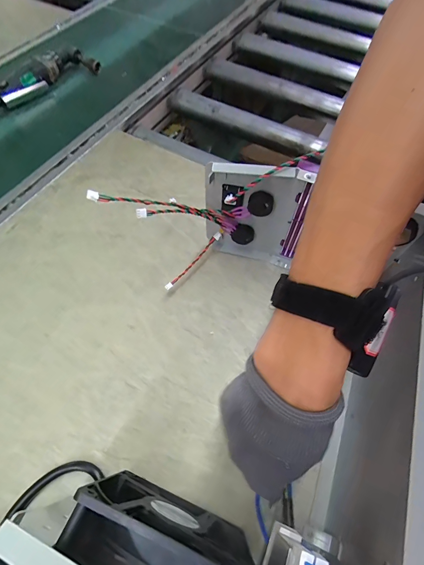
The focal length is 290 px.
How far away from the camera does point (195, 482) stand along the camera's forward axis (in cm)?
28.8

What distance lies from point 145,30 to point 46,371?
83.8 centimetres

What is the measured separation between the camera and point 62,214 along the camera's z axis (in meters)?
0.453

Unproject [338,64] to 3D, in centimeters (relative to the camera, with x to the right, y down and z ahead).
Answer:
(31.9, -54.5, 74.2)

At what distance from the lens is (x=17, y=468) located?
0.296m

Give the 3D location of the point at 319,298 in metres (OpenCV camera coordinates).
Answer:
(0.065, 0.010, 0.172)

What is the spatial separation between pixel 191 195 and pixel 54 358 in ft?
0.977

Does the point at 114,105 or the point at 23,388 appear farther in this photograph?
the point at 114,105

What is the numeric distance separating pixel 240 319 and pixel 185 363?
0.087 metres

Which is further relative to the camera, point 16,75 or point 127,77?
point 127,77

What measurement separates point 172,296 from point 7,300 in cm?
21.1

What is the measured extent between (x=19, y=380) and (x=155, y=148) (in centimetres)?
41.2

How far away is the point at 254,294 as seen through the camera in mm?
385

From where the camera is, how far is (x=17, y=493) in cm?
28.4

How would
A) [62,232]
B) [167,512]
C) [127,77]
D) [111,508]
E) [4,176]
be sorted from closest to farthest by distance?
1. [111,508]
2. [167,512]
3. [62,232]
4. [4,176]
5. [127,77]

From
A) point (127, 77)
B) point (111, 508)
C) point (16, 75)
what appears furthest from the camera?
point (127, 77)

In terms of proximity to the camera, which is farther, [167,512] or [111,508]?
[167,512]

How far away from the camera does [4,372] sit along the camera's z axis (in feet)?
1.118

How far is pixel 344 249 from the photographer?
0.544 feet

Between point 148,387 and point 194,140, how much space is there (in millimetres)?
1808

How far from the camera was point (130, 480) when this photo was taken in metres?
0.251

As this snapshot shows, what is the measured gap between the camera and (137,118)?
60.7cm

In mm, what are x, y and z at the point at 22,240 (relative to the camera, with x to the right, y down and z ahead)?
(-274, -60, 434)
